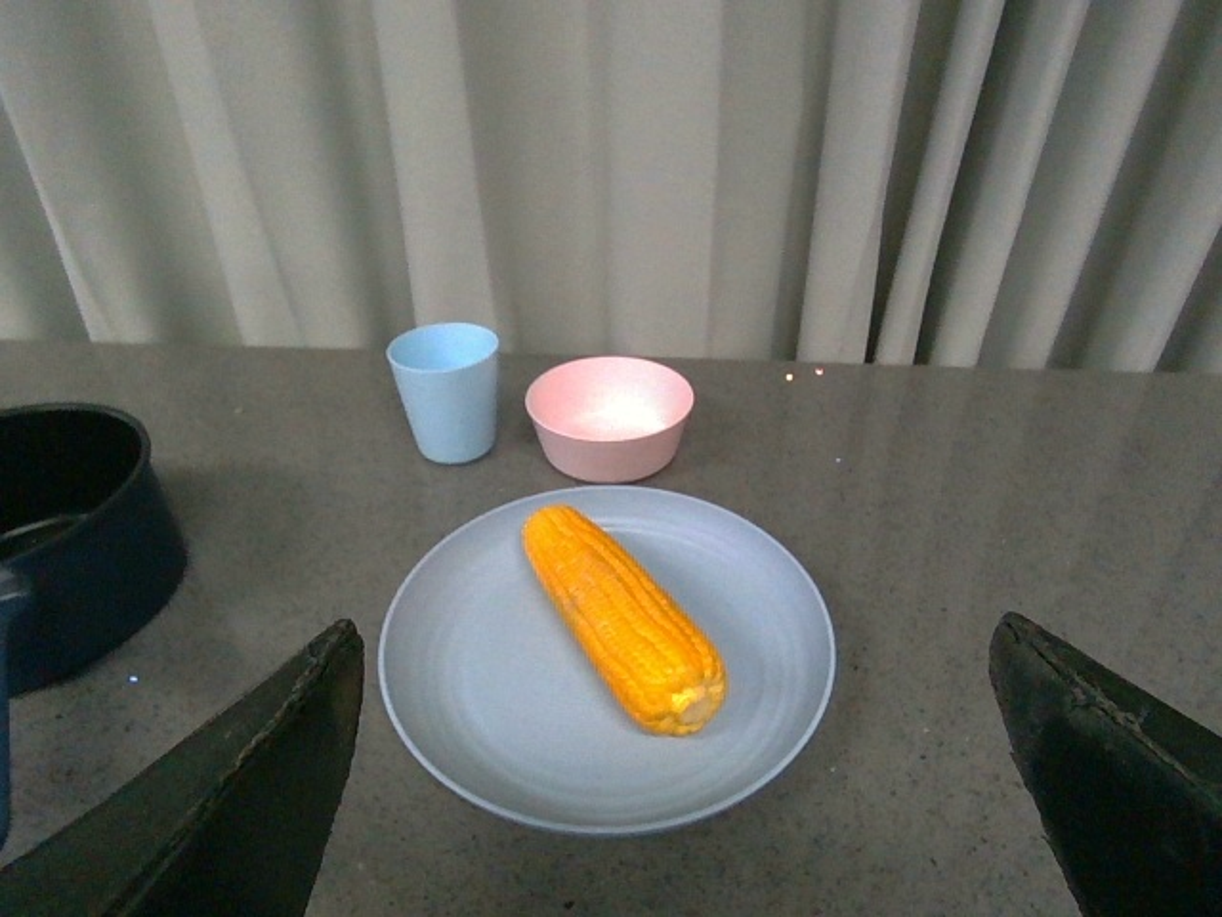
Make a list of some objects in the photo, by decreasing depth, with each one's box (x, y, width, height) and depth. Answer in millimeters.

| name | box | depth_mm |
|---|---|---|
| pink bowl | [525, 357, 170, 126] | 601 |
| white curtain | [0, 0, 1222, 371] | 587 |
| light blue cup | [386, 323, 112, 141] | 511 |
| gray plate | [378, 485, 456, 350] | 384 |
| black pot | [0, 403, 187, 439] | 384 |
| yellow corn cob | [523, 504, 203, 232] | 337 |

